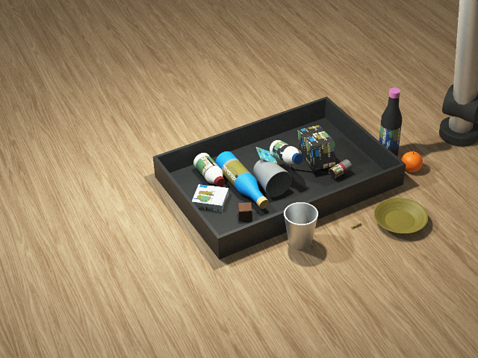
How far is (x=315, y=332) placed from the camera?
2.005m

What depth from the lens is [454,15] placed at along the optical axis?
125.33 inches

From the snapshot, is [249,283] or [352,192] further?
[352,192]

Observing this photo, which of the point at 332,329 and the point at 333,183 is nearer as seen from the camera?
the point at 332,329

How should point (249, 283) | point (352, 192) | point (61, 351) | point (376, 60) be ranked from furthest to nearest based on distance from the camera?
point (376, 60) > point (352, 192) > point (249, 283) > point (61, 351)

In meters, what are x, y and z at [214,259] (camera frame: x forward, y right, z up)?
(2.202, -0.063, -0.212)

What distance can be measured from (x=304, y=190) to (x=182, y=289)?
49.7 cm

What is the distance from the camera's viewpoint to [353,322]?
202.6cm

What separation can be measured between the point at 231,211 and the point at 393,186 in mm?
468

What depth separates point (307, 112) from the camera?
2.628 metres

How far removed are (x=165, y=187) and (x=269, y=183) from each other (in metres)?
0.298

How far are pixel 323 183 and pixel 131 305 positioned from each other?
0.684 m

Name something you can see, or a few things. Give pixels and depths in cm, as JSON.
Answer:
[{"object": "cup", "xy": [300, 224], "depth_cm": 215.1}, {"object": "bottle", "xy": [285, 152], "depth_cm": 236.3}]

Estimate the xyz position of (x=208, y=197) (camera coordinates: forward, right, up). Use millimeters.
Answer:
(2354, -87, -51)

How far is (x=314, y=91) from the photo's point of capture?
9.205 feet

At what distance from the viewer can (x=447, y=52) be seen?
2.976 metres

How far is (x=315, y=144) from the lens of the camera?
7.896 ft

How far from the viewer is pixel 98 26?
318.4cm
